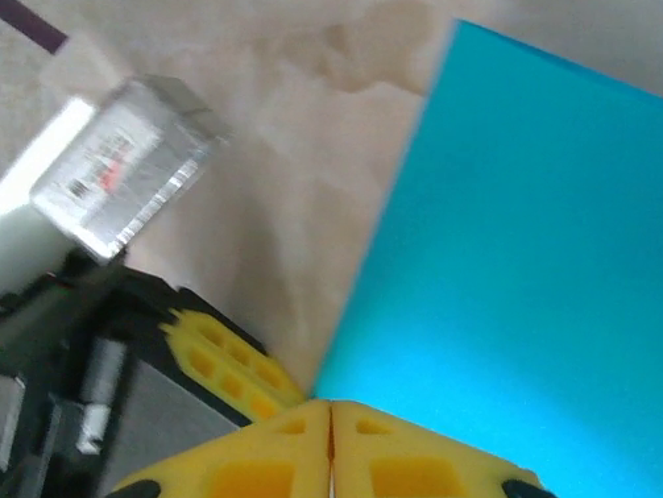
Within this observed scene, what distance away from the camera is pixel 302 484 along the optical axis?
65 mm

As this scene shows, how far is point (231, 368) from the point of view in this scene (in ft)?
0.520

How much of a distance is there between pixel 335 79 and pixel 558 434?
0.376 feet

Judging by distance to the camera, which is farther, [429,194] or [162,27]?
[162,27]

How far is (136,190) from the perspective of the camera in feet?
0.376

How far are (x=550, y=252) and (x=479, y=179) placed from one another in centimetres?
2.4

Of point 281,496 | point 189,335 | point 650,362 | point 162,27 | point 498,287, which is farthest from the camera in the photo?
point 162,27

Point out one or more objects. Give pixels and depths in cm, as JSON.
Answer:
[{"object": "paper", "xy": [593, 278], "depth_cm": 11.1}]

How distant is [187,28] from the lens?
0.213 m

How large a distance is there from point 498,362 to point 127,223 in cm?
9.3

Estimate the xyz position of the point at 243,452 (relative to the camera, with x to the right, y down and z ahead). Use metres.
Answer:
(-0.012, 0.028, 0.072)

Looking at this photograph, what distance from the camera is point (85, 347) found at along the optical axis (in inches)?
5.53

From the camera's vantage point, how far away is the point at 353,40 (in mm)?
153

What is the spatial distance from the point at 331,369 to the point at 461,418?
4.6cm

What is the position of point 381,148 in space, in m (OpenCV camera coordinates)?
(0.014, -0.029, 0.149)

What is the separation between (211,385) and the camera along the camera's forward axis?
14.7cm

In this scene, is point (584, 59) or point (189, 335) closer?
point (584, 59)

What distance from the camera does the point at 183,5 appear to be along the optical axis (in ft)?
0.703
